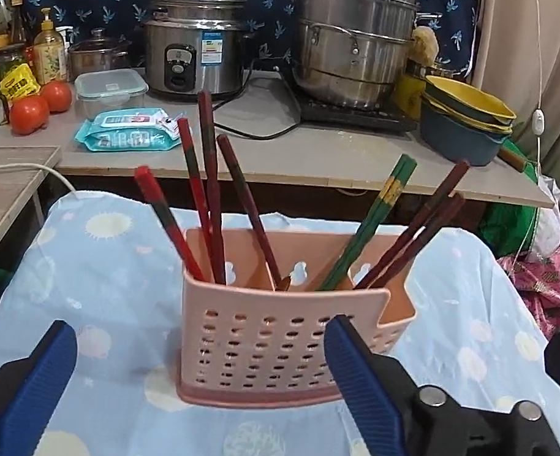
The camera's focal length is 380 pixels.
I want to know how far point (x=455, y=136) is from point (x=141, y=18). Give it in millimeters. approx. 900 mm
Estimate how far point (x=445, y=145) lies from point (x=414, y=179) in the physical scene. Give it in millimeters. approx. 179 mm
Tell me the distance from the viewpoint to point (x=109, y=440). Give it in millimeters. approx. 247 mm
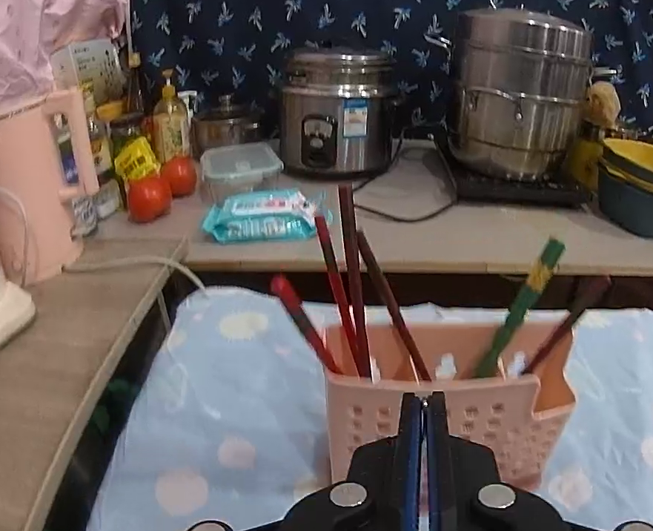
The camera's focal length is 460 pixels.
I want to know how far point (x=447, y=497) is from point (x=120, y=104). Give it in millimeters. approx. 1122 mm
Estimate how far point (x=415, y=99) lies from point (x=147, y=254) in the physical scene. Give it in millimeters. approx. 799 mm
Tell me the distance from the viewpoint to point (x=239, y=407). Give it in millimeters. approx. 429 mm
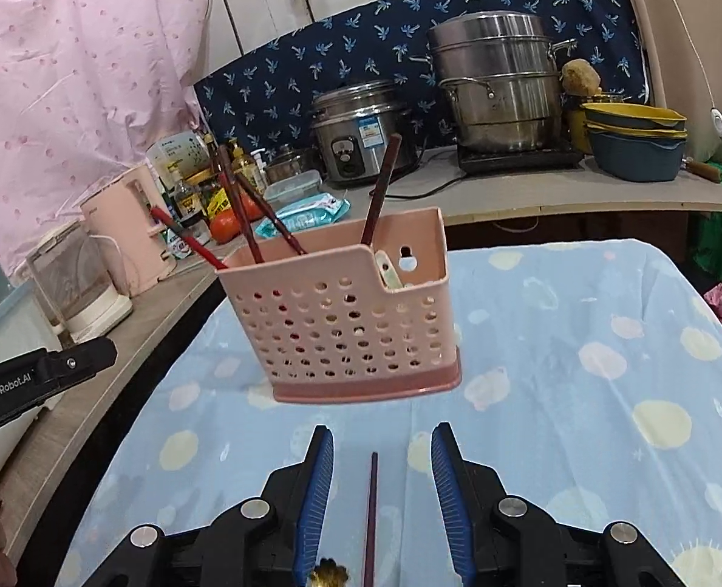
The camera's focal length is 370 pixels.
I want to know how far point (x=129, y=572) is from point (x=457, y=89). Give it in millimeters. approx. 857 mm
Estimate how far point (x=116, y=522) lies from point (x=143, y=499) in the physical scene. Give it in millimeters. approx. 44 mm
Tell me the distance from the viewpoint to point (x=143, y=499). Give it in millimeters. approx. 285 mm
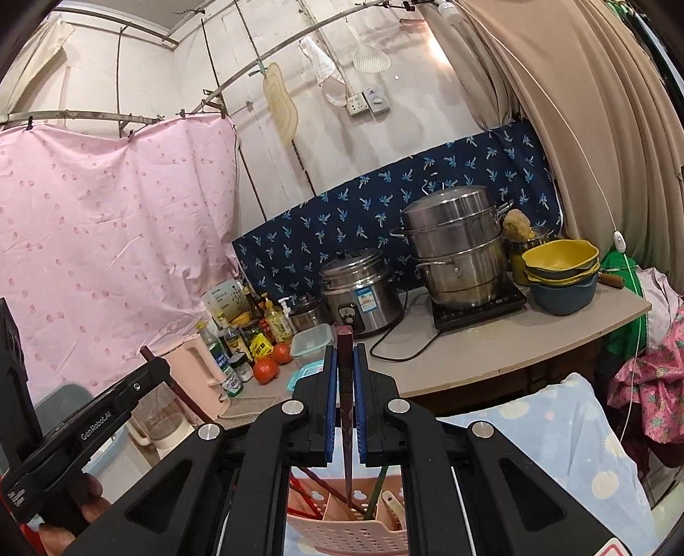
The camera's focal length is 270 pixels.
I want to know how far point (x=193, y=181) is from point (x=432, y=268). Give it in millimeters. approx. 1016 mm
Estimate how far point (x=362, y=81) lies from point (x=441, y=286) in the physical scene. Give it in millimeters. approx. 970 mm
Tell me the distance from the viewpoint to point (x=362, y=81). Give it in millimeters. approx. 991 mm
